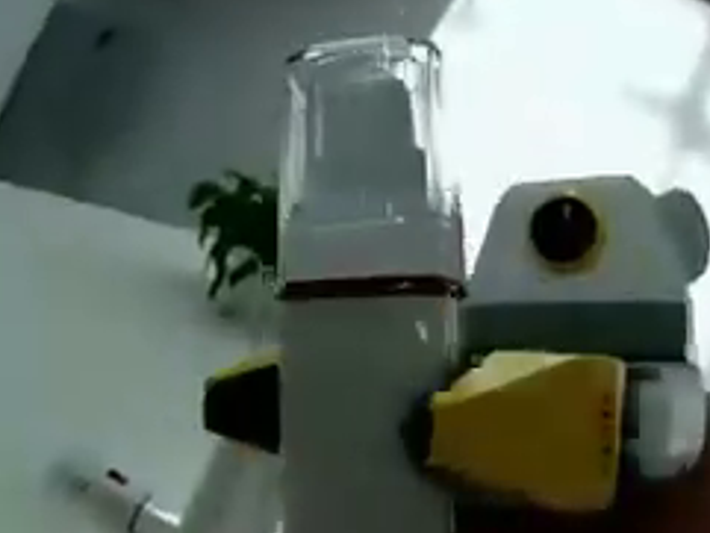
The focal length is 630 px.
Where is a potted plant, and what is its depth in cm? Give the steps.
Position in the image: (234, 210)
Edges: (229, 172), (245, 309)
Size in pixels = √((245 − 229)² + (309 − 172)²) = 138 px
True size ≈ 26.9 cm
Depth = focal length × true size / size in pixels = 630 × 26.9 / 138 = 122.8 cm
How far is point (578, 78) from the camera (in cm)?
239.3
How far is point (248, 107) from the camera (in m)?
2.840
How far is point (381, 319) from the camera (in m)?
0.093
